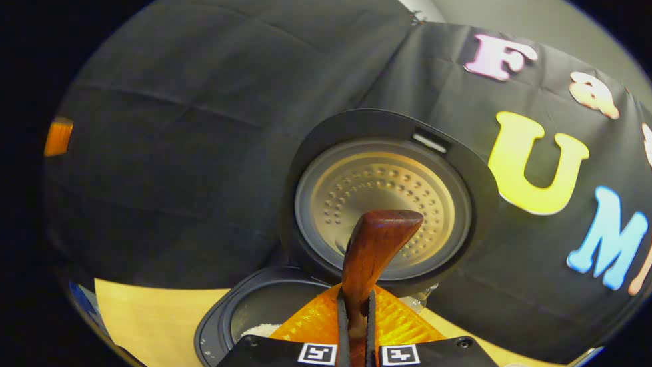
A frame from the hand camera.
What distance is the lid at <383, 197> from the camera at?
I'd say 198 millimetres.

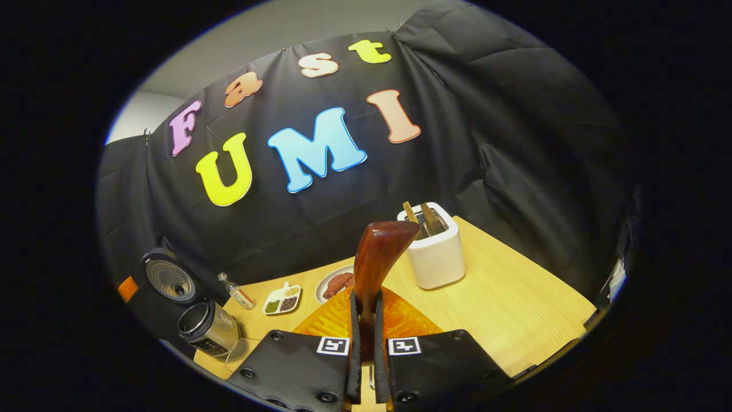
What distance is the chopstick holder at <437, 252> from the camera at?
I'd say 348 millimetres.

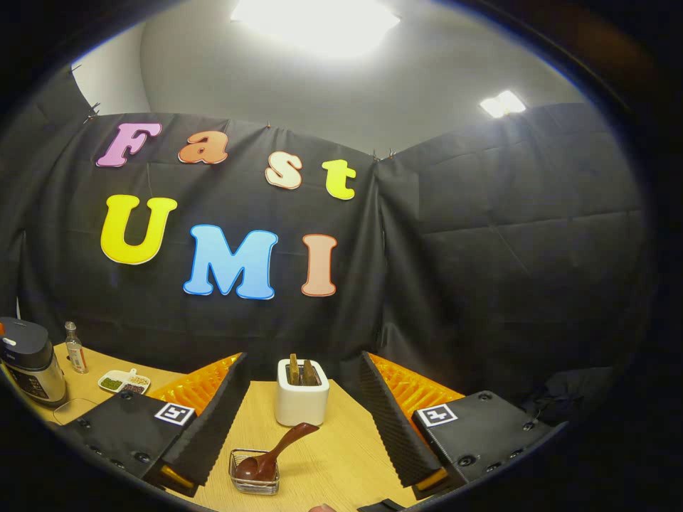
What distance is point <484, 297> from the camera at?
I'd say 739 millimetres.

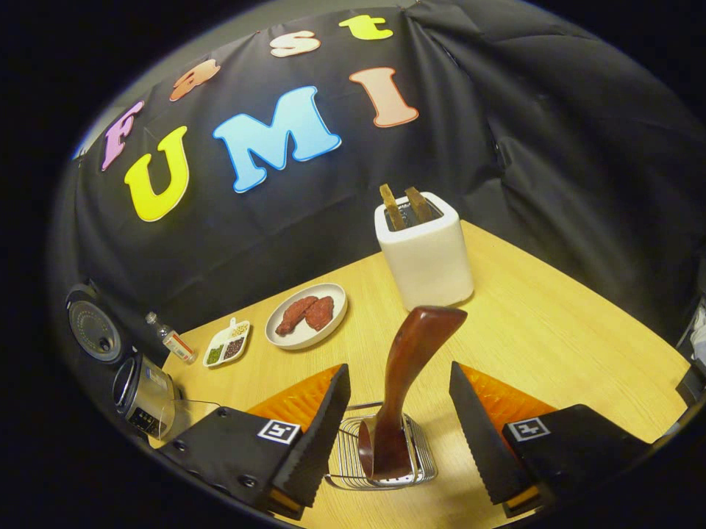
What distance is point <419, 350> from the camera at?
I'd say 111 millimetres.

